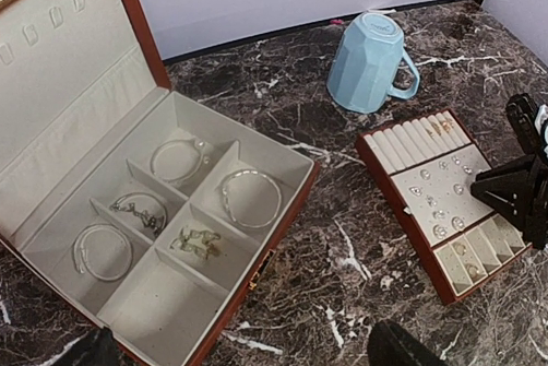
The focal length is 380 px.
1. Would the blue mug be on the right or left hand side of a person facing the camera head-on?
left
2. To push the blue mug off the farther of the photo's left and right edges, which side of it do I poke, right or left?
right
